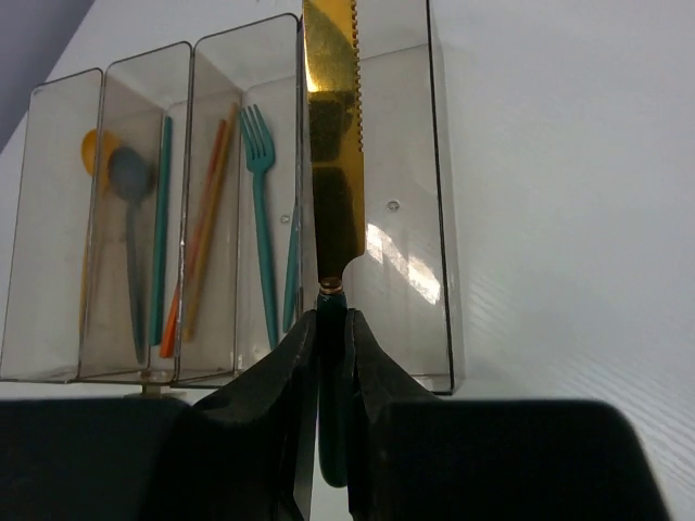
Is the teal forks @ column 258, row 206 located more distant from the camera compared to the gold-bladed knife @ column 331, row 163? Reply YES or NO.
YES
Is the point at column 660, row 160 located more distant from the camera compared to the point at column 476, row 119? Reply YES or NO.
NO
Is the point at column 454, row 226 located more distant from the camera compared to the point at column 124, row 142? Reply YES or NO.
NO
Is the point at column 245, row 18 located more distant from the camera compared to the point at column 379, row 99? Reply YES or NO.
YES
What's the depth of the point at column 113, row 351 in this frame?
It's roughly 0.299 m from the lens.
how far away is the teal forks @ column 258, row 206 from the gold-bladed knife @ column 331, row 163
0.212 m
